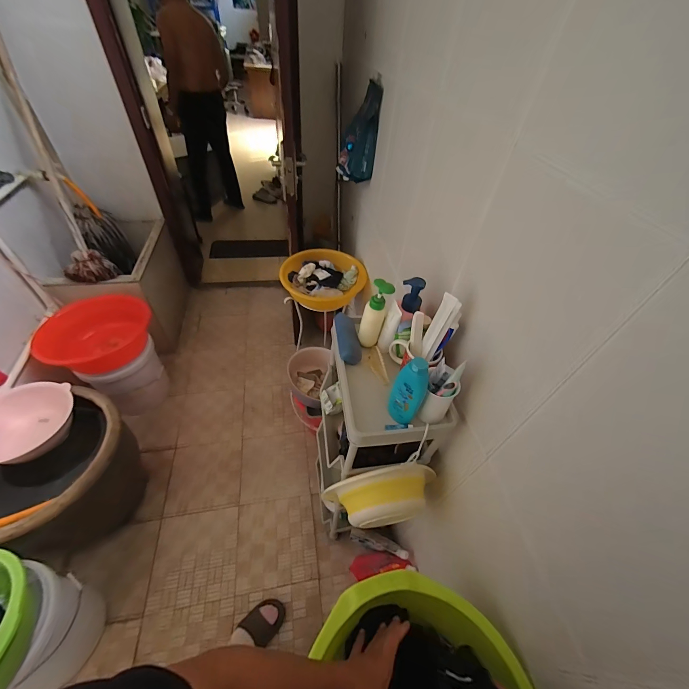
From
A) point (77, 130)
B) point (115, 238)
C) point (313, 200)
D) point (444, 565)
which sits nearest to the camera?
point (444, 565)

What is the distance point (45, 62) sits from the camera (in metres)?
1.224

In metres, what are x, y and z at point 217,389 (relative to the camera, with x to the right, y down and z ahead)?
(-0.827, 0.291, 2.010)

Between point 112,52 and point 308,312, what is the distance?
1650 millimetres

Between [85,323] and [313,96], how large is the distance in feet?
5.233

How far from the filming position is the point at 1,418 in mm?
1048

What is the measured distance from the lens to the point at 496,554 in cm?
63.2

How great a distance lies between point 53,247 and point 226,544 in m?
1.629

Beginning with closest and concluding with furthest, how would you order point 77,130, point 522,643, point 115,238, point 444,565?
point 522,643 < point 444,565 < point 77,130 < point 115,238

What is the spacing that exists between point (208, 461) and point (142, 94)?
1859 millimetres

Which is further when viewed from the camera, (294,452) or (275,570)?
(294,452)

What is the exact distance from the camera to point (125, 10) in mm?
1286

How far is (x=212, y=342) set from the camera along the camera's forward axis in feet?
7.793

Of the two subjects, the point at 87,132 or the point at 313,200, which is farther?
the point at 313,200

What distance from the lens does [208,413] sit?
72.11 inches

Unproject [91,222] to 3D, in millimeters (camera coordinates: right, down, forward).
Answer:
(-1373, -663, 1674)

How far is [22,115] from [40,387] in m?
1.116

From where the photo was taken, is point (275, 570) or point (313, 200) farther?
point (313, 200)

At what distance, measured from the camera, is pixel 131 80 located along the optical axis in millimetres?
1437

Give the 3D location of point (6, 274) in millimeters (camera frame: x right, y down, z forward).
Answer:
(-1401, -289, 1282)

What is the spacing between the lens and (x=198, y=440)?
1686 mm

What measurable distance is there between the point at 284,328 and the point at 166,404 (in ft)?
3.439

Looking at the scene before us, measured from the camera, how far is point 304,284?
156.7 centimetres
